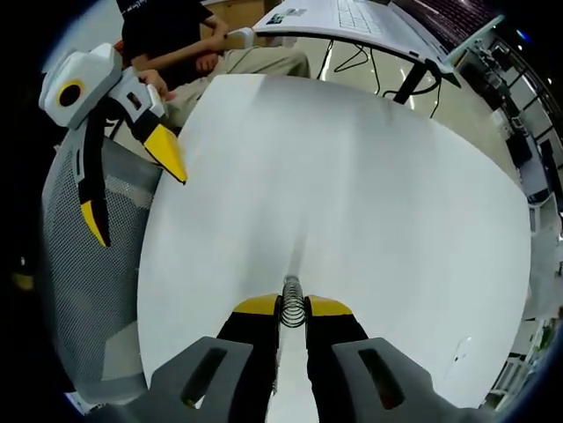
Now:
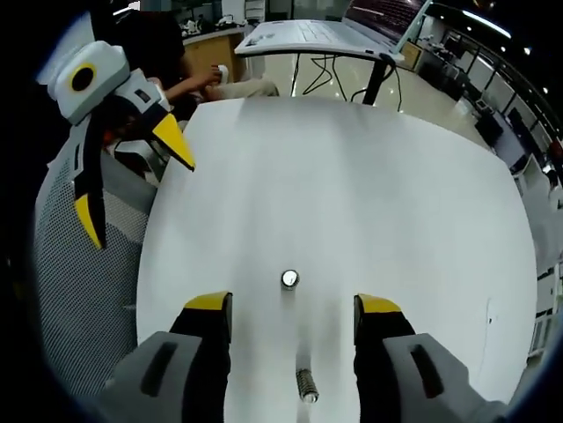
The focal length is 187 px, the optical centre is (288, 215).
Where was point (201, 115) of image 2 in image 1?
[215, 89]
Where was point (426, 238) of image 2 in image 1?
[422, 267]
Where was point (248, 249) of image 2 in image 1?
[244, 250]
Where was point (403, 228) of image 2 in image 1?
[402, 254]
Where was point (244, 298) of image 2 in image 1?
[235, 295]
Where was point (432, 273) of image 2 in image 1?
[417, 303]
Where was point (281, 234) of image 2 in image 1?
[279, 241]
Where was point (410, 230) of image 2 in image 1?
[408, 257]
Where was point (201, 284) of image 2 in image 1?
[198, 275]
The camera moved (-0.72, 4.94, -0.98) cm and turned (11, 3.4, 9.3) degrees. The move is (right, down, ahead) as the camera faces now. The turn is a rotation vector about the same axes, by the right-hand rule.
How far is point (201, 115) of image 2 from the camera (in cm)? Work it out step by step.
Match in image 1: (215, 89)
Lens distortion: too large to triangulate
Depth ≈ 31.1 cm
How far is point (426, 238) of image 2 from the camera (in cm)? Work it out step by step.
Match in image 1: (422, 267)
Lens distortion: too large to triangulate
Depth ≈ 21.3 cm
